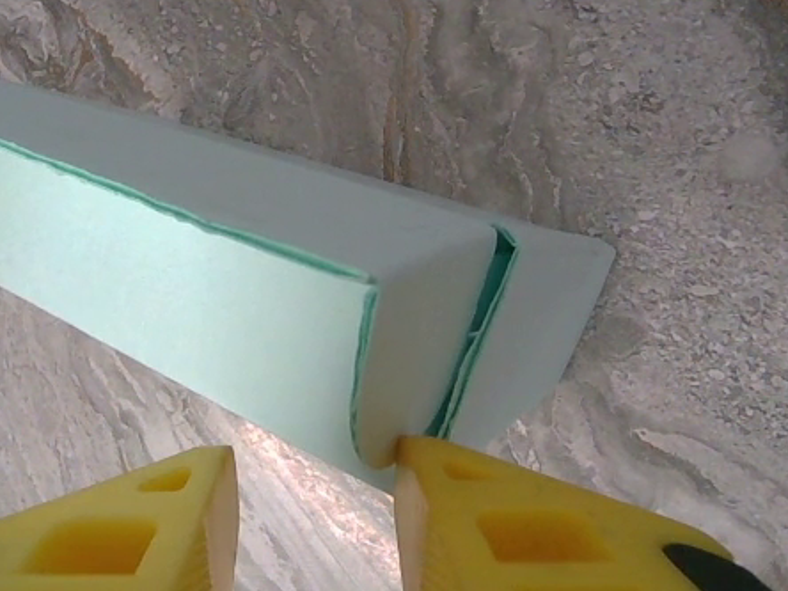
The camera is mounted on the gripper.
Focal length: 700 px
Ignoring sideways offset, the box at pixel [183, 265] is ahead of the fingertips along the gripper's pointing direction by 1 in.
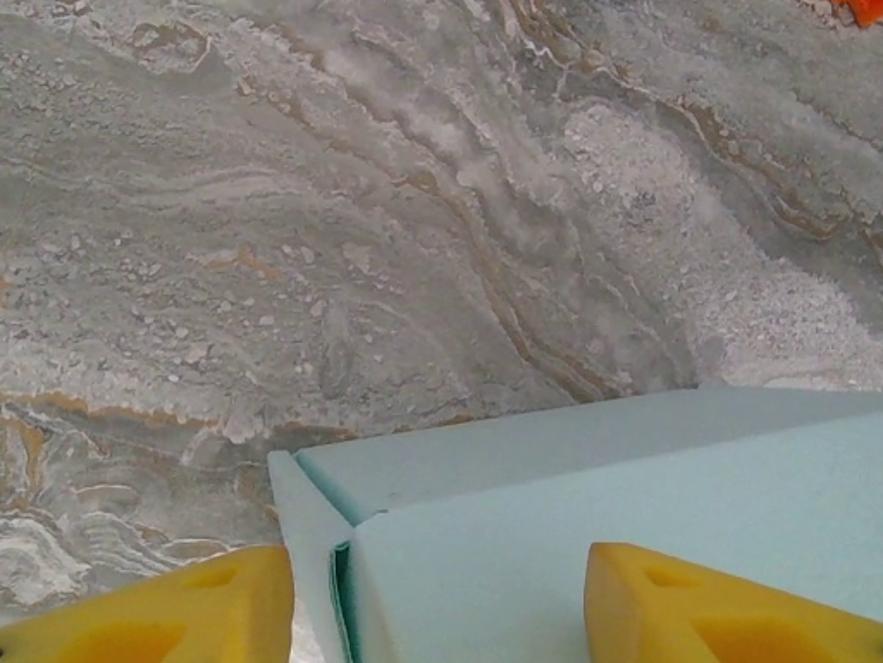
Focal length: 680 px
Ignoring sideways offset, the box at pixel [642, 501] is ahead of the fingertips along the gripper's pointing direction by 1 in.
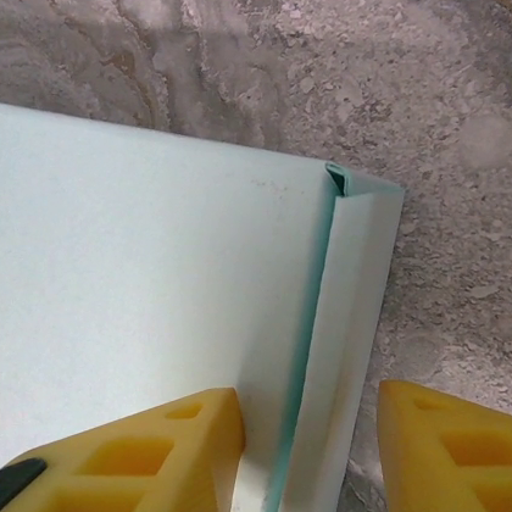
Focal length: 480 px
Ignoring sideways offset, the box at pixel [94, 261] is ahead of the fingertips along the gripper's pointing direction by 1 in.
